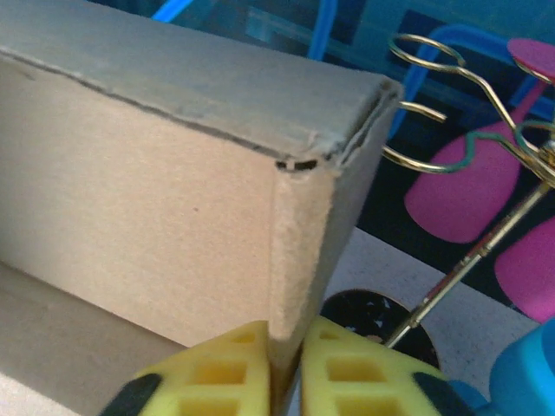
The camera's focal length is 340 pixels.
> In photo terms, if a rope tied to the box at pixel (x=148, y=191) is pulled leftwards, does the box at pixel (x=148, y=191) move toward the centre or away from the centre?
Away from the centre
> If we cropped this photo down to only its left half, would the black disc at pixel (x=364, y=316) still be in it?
No
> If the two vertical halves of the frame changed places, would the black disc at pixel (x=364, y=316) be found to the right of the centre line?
No
